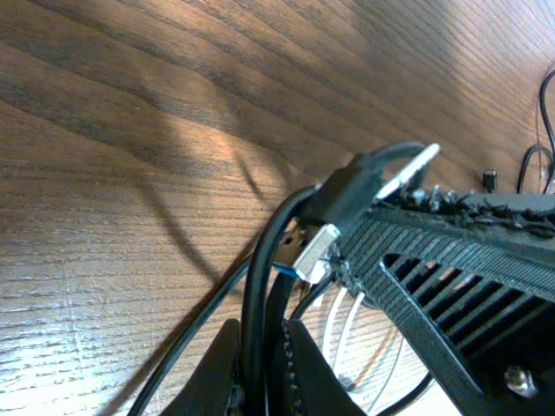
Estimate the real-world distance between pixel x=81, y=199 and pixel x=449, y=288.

11.0 cm

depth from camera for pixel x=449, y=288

10.1 cm

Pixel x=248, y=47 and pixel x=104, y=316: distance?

11.3 cm

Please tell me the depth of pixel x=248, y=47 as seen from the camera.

14.9 cm

